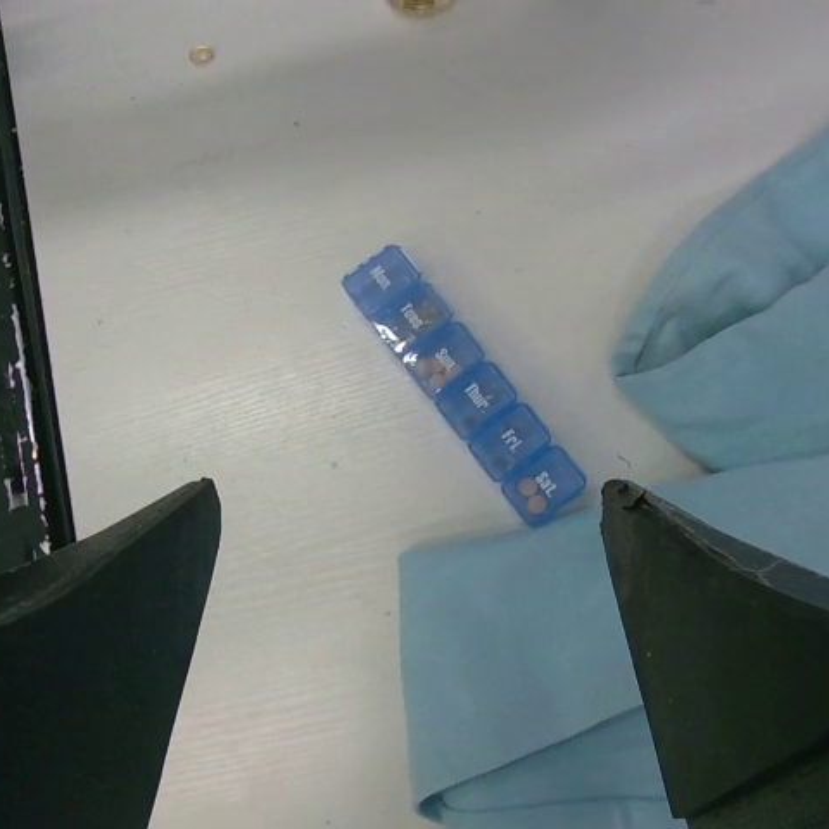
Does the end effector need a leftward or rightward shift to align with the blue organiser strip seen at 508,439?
right
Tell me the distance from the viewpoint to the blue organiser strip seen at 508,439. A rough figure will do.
35 centimetres
